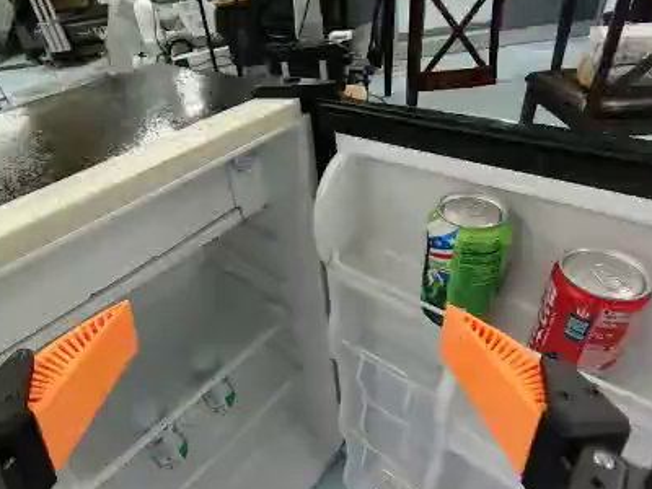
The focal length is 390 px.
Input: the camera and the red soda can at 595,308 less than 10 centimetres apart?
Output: no
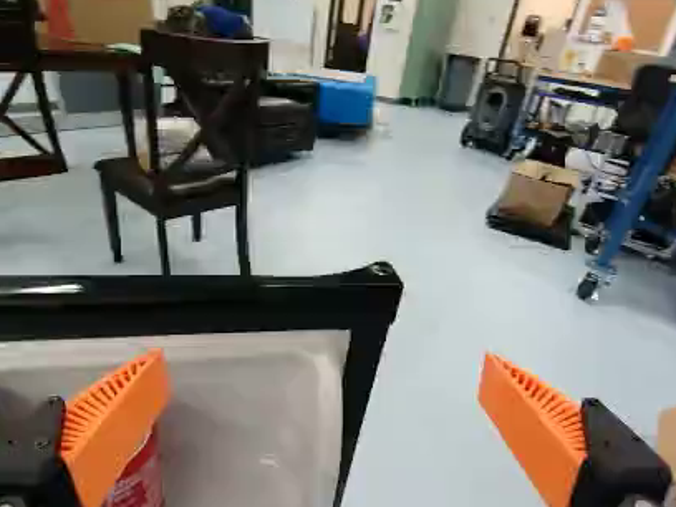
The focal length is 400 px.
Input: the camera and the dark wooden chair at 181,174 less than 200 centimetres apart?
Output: yes
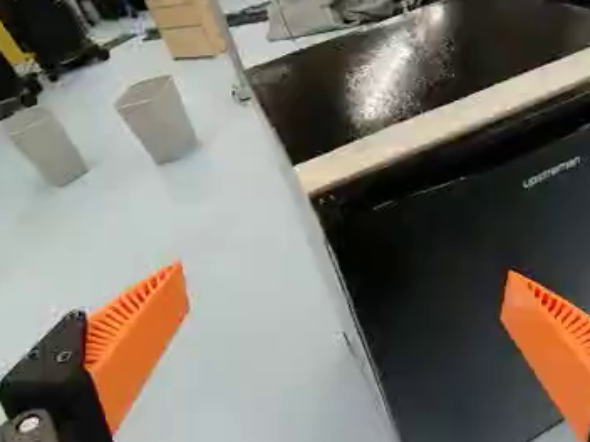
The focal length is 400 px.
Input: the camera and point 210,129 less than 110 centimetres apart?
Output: no
